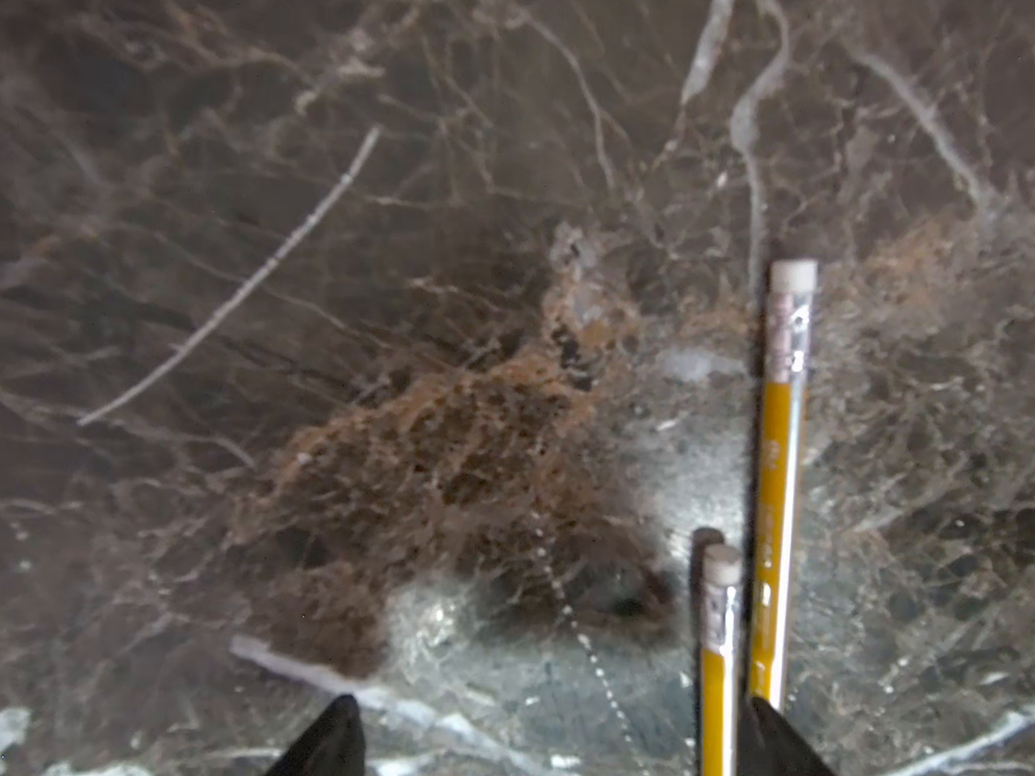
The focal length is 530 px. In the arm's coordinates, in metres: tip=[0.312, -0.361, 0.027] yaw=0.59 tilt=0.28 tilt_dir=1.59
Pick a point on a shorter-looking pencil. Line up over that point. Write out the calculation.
Shorter-looking pencil: at (718, 692)
Where the gripper would land: (537, 668)
Offset right in the picture ≈ 0.038 m
Offset up in the picture ≈ -0.006 m
Picture right, in the arm's axes = (cos(yaw), sin(yaw)) = (cos(0.59), sin(0.59)) = (0.831, 0.556)
Picture up, in the arm's axes = (-sin(yaw), cos(yaw)) = (-0.556, 0.831)
Move = offset right × picture right + offset up × picture up = 0.038 × (0.831, 0.556) + (-0.006) × (-0.556, 0.831) = (0.035, 0.016) m
Goal = tip + move = (0.312, -0.361) + (0.035, 0.016) = (0.347, -0.345) m
Distance to move = √(0.035² + 0.016²) = 0.038 m
Lined up before moving (within 0.02 m)? 0.038 ≥ 0.02, so no
